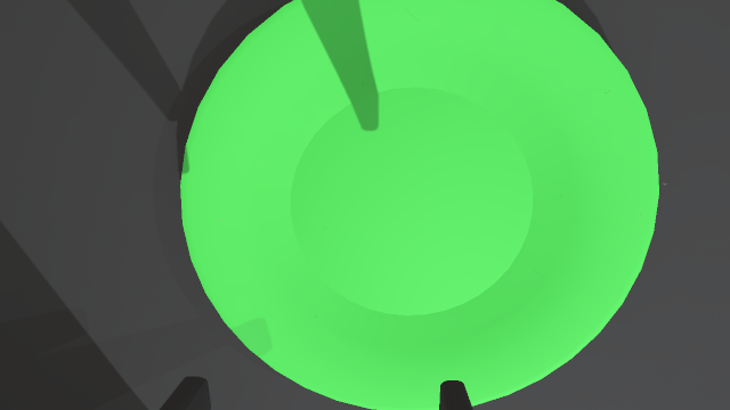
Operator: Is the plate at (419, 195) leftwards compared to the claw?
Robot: No
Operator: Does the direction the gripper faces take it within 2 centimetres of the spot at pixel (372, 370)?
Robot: No
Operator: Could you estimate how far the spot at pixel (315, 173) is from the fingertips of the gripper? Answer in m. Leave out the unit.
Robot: 0.099
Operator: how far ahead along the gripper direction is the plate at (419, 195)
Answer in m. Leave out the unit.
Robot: 0.087
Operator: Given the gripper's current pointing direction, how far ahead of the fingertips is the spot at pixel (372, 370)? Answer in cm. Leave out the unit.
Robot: 7.8
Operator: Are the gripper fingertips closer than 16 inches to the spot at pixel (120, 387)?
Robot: Yes
